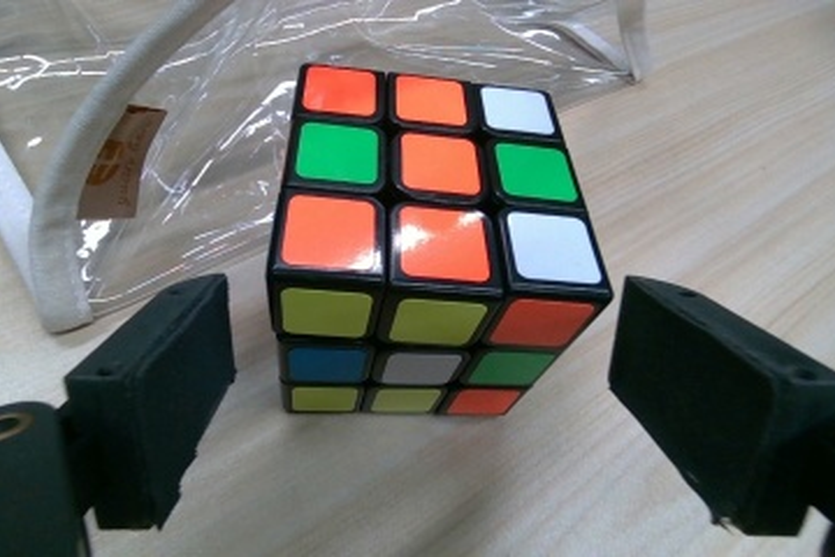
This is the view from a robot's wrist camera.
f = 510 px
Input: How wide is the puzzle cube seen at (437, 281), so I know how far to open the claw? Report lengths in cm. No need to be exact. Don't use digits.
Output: Six centimetres
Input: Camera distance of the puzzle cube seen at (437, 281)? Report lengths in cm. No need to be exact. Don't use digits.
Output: Eight centimetres
